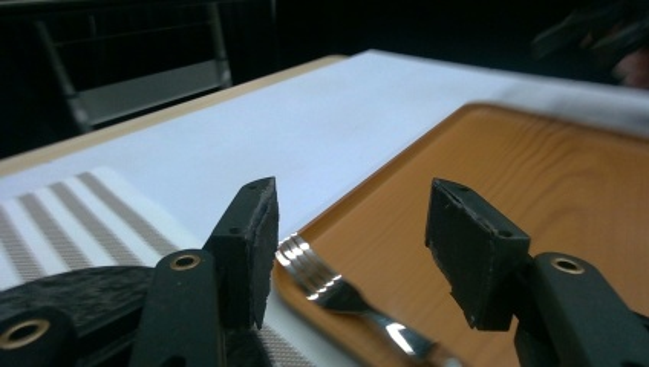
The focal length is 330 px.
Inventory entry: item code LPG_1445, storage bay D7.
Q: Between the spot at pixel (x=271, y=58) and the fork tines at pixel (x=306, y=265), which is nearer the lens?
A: Going with the fork tines at pixel (x=306, y=265).
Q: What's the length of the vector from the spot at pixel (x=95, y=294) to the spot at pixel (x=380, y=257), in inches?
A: Roughly 6.6 inches in a straight line.
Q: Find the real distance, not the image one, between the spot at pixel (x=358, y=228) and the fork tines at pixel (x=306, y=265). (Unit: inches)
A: It's about 2.1 inches.
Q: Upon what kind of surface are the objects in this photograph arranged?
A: The objects are arranged on a white tabletop.
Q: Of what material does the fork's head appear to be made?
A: Shiny metal
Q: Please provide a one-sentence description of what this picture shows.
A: Two black gripper fingers are positioned above a fork lying at the edge of a brown tray, with a striped cloth and a dark speckled item to the left.
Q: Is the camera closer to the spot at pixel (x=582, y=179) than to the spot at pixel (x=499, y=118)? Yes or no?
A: Yes
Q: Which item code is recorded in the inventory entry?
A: LPG_1445
